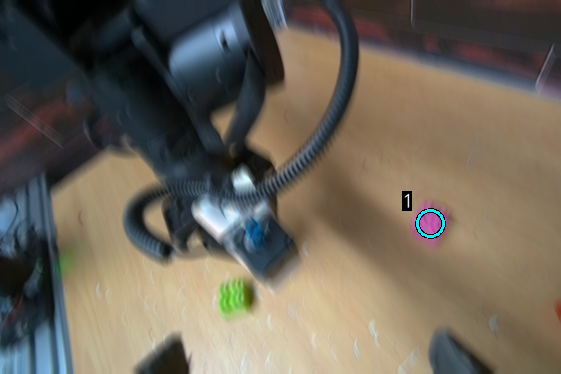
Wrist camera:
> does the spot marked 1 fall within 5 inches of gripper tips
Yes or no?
no
